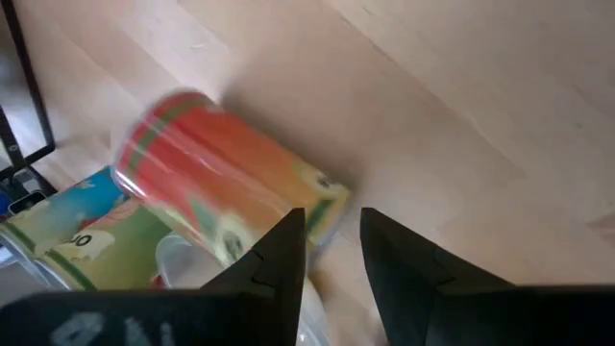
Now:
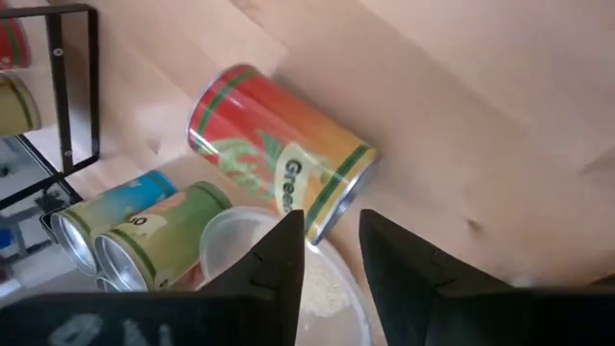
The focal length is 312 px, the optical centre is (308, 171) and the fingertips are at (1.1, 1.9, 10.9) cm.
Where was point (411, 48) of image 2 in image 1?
[385, 61]
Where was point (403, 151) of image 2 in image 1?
[375, 186]
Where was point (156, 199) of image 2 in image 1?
[114, 201]
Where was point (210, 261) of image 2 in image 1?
[171, 276]
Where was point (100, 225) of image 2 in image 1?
[46, 239]
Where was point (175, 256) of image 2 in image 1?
[125, 279]
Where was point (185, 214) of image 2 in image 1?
[138, 228]
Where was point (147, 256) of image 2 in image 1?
[91, 283]
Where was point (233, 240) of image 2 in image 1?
[190, 266]
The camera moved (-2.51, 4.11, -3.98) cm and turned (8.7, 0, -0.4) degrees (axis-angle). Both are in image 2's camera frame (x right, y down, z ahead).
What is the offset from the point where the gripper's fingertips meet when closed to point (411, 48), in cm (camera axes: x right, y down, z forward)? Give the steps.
Same point in image 1: (385, 61)
Lens distortion: small
Corrected for the turn = (385, 61) rotated by (-8.7, 0, 0.4) degrees = (382, 112)
Shift in y = 112 - 48 = 64 px
Pixels from centre = 112 - 171 = -59 px
Depth = (focal length · move down - pixels from centre · move ahead) / shift = (312 · 4.11 - (-59) · (-3.98)) / 64 = (1282.32 - 234.82) / 64 = 1047.5 / 64 = 16.4 cm
Right of the camera = (x - centre x) · depth / focal length = (411 - 308) · 16.4 / 312 = 5.4 cm
Down from the camera = (y - centre y) · depth / focal length = (48 - 171) · 16.4 / 312 = -6.5 cm
Offset = (right, down, depth) - fingertips = (5.4, -6.5, 16.4) - (1.1, 1.9, 10.9) = (4.3, -8.4, 5.5) cm
Between the fingers? no
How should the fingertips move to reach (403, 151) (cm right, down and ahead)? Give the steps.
Same point in image 1: (375, 186)
Lens distortion: small
Corrected for the turn = (375, 186) rotated by (-8.7, 0, 0.4) degrees = (376, 235)
Shift in y = 235 - 151 = 84 px
Pixels from centre = 235 - 171 = 64 px
Depth = (focal length · move down - pixels from centre · move ahead) / shift = (312 · 4.11 - 64 · (-3.98)) / 84 = (1282.32 - (-254.72)) / 84 = 1537.04 / 84 = 18.3 cm
Right of the camera = (x - centre x) · depth / focal length = (403 - 308) · 18.3 / 312 = 5.6 cm
Down from the camera = (y - centre y) · depth / focal length = (151 - 171) · 18.3 / 312 = -1.2 cm
Offset = (right, down, depth) - fingertips = (5.6, -1.2, 18.3) - (1.1, 1.9, 10.9) = (4.5, -3.1, 7.4) cm
Between the fingers? no
